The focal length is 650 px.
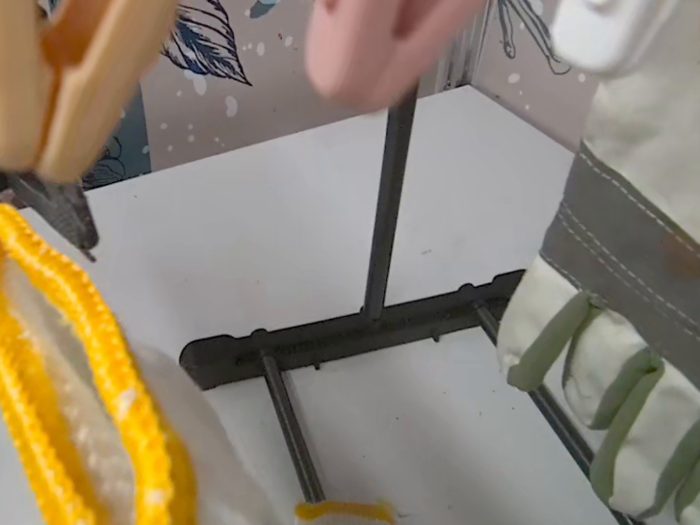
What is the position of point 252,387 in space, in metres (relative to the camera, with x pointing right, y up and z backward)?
(-0.078, -0.089, -0.508)

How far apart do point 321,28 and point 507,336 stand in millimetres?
274

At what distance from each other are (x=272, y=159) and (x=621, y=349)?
0.495 metres

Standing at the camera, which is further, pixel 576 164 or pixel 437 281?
pixel 437 281

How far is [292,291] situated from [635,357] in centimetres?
32.7

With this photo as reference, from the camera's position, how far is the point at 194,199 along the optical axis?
2.225 ft

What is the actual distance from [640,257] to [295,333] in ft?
0.946

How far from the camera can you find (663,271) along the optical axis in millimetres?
287

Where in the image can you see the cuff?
[83, 409]

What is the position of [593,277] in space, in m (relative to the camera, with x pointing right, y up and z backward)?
(0.104, -0.005, -0.310)

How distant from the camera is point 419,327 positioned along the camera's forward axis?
0.558 m

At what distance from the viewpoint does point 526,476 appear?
48.5 centimetres

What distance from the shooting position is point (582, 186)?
0.979 feet

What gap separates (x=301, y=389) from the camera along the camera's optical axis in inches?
20.33

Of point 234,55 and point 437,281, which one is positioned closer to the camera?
point 437,281

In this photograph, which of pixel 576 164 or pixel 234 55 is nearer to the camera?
pixel 576 164

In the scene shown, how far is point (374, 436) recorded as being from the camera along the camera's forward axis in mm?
494

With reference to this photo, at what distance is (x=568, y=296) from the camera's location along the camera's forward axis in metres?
0.319
